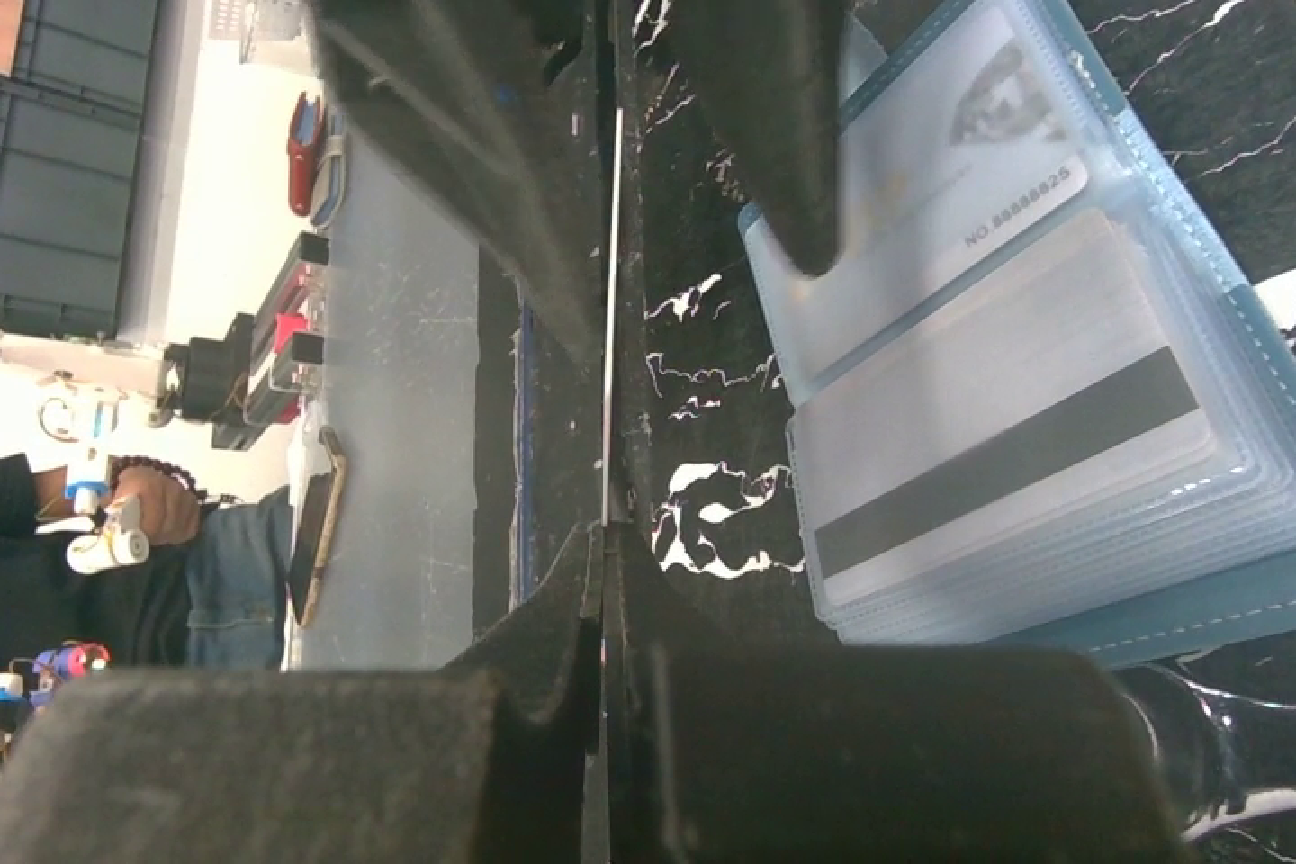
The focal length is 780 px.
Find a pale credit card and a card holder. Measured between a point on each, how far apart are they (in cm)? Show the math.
Pale credit card: at (962, 166), depth ≈ 17.9 cm
Card holder: at (1073, 459), depth ≈ 14.1 cm
Offset in the image plane ≈ 6.7 cm
Depth offset = 17.9 − 14.1 = 3.8 cm
Distance = √(offset in the image plane² + depth offset²) = √(6.7² + 3.8²) = 7.7 cm
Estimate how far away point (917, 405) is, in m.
0.174
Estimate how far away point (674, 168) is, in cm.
29.9
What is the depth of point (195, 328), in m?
2.129
